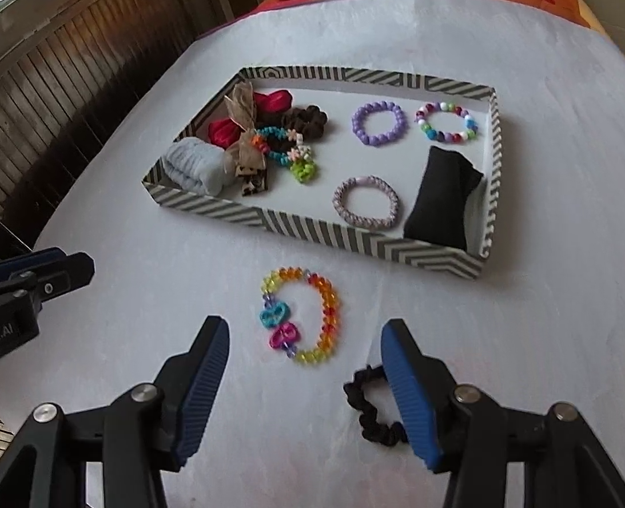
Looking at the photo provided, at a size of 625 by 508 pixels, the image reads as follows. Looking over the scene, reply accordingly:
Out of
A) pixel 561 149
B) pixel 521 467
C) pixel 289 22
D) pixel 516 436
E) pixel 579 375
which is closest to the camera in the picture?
pixel 516 436

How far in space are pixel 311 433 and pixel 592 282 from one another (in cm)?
25.3

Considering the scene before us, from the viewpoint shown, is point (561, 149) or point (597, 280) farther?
point (561, 149)

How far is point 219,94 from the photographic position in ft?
1.313

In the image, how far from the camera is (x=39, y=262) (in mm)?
157

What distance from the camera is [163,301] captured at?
29.0cm

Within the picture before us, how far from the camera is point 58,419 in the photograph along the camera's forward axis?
2.40 inches

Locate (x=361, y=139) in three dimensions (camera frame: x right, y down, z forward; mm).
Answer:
(51, -118, 347)

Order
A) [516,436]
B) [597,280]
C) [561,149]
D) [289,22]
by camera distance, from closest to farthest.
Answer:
[516,436], [597,280], [561,149], [289,22]

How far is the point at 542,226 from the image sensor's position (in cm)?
26.1

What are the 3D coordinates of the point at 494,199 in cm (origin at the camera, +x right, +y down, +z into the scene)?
(14.3, -4.1, 24.7)

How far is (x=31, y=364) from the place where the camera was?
27.3cm

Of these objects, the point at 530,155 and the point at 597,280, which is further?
the point at 530,155

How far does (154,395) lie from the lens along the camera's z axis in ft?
0.247

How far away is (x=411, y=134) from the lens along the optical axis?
0.344 meters

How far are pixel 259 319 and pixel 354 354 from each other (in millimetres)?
78

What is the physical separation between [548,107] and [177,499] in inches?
21.86

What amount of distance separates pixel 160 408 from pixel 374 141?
1.056 ft

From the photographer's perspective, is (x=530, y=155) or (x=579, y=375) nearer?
(x=579, y=375)

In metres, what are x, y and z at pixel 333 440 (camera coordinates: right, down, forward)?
(0.015, 0.124, 0.209)

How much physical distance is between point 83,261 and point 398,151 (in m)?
0.294

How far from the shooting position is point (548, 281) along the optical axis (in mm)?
236

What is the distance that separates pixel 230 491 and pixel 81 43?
681mm
